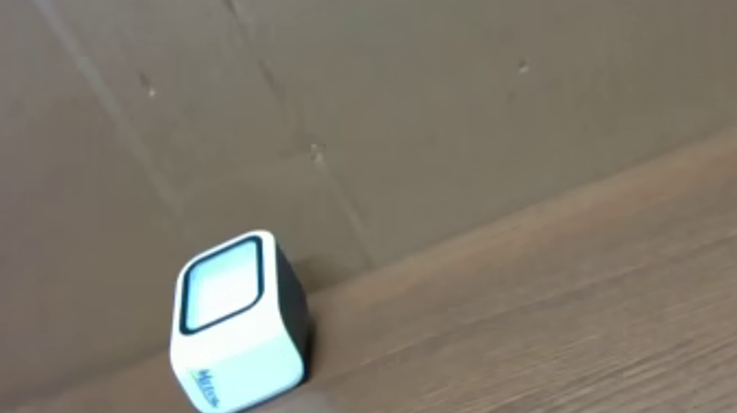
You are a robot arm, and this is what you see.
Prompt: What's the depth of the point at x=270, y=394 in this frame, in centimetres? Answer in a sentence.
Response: The point at x=270, y=394 lies at roughly 54.0 cm from the camera.

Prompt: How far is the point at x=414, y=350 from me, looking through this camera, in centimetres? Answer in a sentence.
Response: The range from the camera to the point at x=414, y=350 is 50.6 cm.

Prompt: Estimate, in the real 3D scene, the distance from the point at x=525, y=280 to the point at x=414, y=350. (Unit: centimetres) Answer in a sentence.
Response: The real-world distance between the point at x=525, y=280 and the point at x=414, y=350 is approximately 9.7 cm.

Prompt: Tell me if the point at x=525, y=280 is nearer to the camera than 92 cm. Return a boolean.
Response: True

